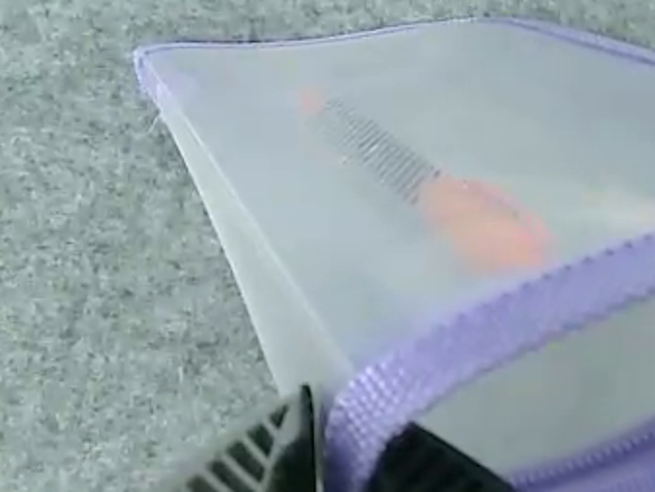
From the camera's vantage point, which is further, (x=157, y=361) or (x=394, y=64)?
(x=157, y=361)

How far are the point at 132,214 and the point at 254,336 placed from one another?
0.056 metres

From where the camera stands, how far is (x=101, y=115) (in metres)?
0.295

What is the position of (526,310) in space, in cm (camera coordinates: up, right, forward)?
(-0.8, 2.5, 10.8)

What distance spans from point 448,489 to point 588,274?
0.032m

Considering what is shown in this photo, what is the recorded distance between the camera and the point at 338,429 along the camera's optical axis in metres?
0.114

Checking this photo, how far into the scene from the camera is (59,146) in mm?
293

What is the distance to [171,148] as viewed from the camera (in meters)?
0.296

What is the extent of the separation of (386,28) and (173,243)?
0.104m

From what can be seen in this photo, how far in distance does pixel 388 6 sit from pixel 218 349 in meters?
0.132

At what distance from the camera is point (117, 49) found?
0.298m

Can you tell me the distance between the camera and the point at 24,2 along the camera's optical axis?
11.74 inches

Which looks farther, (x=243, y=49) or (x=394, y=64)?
(x=243, y=49)

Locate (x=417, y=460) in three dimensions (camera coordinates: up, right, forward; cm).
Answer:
(-2.8, 1.2, 11.2)

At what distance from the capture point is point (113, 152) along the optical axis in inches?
11.58

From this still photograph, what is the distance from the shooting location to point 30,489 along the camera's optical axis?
10.98 inches

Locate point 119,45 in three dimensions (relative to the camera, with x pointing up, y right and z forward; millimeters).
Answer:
(66, -69, 298)

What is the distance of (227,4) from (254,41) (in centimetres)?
1.5

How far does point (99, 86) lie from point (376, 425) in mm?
216

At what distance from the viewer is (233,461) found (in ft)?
0.369
